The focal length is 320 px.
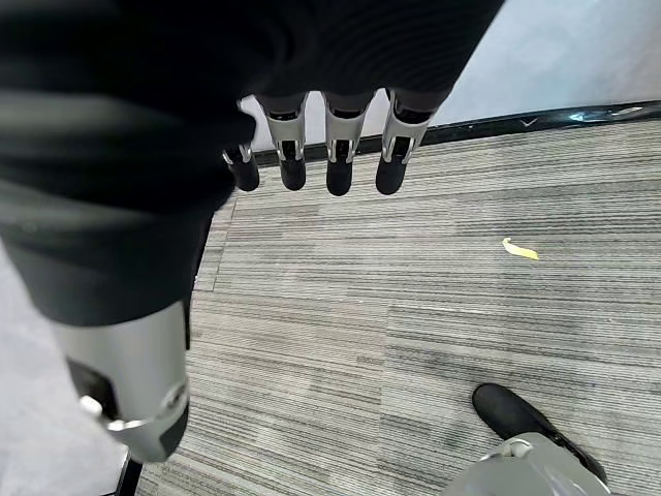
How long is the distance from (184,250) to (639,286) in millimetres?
669

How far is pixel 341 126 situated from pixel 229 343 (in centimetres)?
74.4

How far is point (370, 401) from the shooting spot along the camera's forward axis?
60.6 centimetres

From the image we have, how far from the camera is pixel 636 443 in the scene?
43.6 cm

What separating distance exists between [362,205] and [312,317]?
28.1cm

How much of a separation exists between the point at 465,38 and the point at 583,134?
2.301ft

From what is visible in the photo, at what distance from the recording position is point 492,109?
0.629m

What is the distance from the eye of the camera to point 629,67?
1.630ft

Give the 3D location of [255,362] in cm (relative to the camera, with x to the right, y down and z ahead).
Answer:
(-13.5, 22.6, 75.0)

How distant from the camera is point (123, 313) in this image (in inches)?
2.60

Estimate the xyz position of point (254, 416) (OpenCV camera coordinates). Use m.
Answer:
(-0.129, 0.330, 0.705)

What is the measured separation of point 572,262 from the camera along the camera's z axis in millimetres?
539

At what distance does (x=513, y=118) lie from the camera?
2.071 feet

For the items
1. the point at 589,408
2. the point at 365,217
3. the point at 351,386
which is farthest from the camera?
the point at 365,217

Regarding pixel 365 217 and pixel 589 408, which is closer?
pixel 589 408

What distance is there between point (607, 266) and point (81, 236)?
682mm

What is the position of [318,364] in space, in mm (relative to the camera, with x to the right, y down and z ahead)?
(8, 208, 674)

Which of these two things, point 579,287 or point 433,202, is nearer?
point 579,287

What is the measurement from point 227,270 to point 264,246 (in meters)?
0.133

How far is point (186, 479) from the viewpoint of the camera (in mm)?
738

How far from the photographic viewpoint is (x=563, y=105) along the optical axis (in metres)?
0.591

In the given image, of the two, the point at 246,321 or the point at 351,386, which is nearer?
the point at 351,386

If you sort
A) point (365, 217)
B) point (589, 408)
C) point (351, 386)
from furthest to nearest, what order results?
point (365, 217), point (351, 386), point (589, 408)
